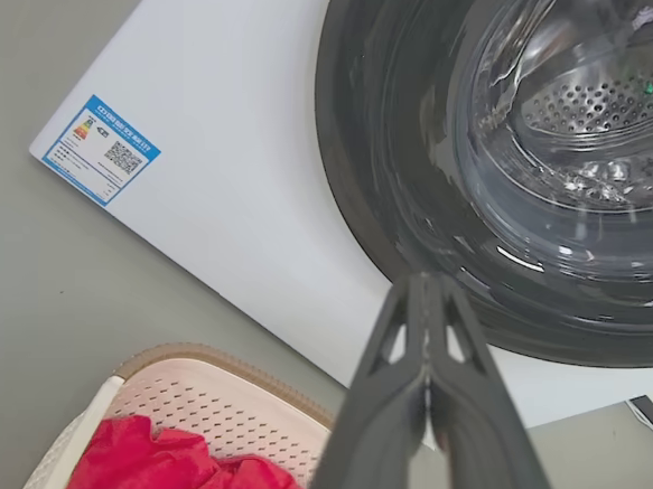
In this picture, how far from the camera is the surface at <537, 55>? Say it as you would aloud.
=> thirty-eight centimetres
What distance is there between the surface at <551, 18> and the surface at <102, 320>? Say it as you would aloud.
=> forty-eight centimetres
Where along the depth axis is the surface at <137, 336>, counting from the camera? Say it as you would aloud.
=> fifty-nine centimetres
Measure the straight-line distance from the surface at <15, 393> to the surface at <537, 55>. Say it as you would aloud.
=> fifty centimetres
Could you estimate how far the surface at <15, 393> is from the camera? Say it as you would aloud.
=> fifty centimetres
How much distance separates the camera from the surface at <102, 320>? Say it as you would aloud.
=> fifty-seven centimetres
